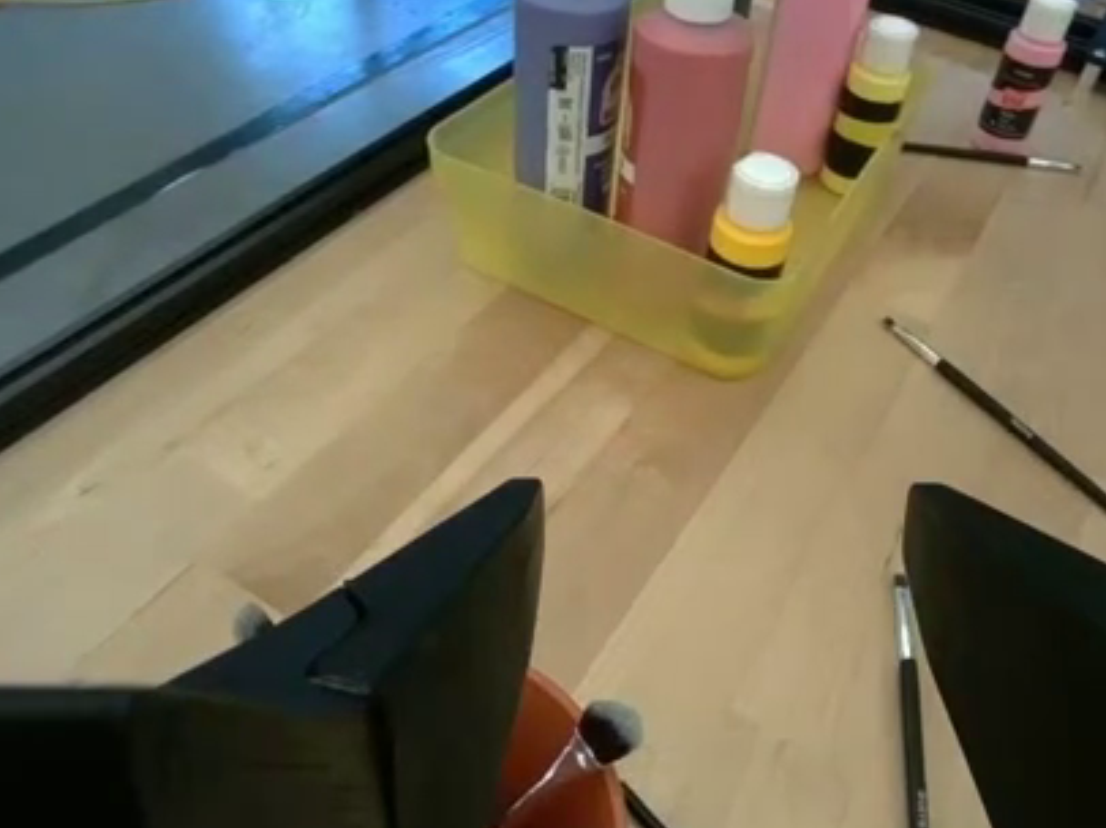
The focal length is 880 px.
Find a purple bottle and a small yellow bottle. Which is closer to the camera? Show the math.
Purple bottle: at (573, 1), depth ≈ 35.9 cm
Small yellow bottle: at (878, 85), depth ≈ 47.7 cm
Comparison: 35.9 < 47.7
Closer to the camera: purple bottle
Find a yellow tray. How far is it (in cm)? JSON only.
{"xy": [706, 314], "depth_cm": 38.0}
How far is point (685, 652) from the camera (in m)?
0.311
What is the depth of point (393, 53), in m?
2.334
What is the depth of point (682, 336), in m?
0.398
